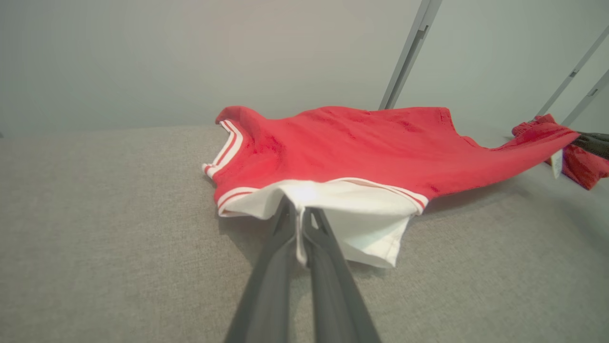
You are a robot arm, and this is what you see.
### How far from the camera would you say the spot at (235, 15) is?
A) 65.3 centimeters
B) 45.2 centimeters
B)

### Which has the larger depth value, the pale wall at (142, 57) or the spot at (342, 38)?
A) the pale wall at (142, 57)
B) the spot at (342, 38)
B)

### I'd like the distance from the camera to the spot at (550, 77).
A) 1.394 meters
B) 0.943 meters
B)

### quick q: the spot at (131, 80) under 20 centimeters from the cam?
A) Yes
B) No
B)

